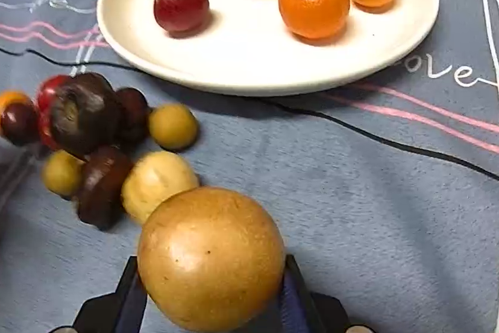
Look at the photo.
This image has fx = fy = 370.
Q: Do you know how wide the tan round fruit at (x=210, y=247) is? Round it.
A: Around 4cm
